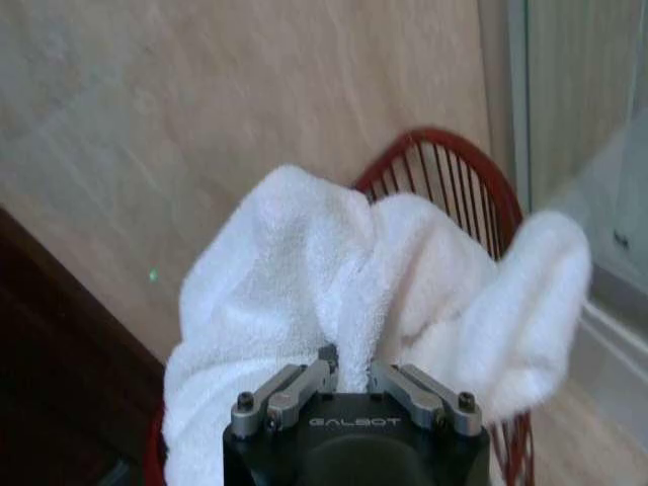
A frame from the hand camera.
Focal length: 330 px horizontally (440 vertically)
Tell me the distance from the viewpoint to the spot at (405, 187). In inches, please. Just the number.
15.9
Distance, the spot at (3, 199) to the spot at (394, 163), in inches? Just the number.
14.7
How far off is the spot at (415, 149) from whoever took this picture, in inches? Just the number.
15.4
